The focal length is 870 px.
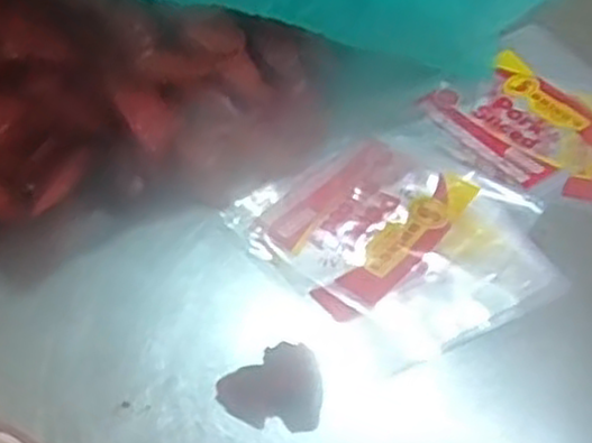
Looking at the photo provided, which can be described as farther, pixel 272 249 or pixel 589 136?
pixel 589 136

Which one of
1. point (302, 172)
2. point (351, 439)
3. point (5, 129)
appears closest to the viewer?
point (351, 439)

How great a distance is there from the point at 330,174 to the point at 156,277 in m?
0.165

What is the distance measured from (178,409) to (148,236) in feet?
0.516

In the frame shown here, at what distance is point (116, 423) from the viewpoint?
1.729 feet

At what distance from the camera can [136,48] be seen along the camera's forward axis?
2.120 feet

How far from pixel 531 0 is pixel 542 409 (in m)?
0.550

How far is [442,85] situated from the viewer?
31.31 inches

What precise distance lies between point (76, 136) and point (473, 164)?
1.035ft

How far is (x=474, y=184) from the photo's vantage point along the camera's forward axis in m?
0.665

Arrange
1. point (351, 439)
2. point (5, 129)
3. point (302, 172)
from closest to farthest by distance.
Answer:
point (351, 439)
point (5, 129)
point (302, 172)

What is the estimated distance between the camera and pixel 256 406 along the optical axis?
0.536 m

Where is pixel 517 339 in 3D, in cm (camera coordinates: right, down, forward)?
(14.7, 7.8, 58.7)

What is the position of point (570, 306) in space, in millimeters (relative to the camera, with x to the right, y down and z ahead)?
(190, 59, 616)

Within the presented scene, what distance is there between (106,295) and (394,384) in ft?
0.688

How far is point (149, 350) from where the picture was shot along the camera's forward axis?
0.572 meters

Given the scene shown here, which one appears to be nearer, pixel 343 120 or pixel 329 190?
pixel 329 190

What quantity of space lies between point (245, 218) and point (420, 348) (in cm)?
16.4

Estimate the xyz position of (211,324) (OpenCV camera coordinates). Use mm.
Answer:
(-57, 69, 580)

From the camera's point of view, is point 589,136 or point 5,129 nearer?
point 5,129

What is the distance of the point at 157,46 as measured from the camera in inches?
25.63

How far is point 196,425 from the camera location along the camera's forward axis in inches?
20.80

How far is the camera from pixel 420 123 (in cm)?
75.4
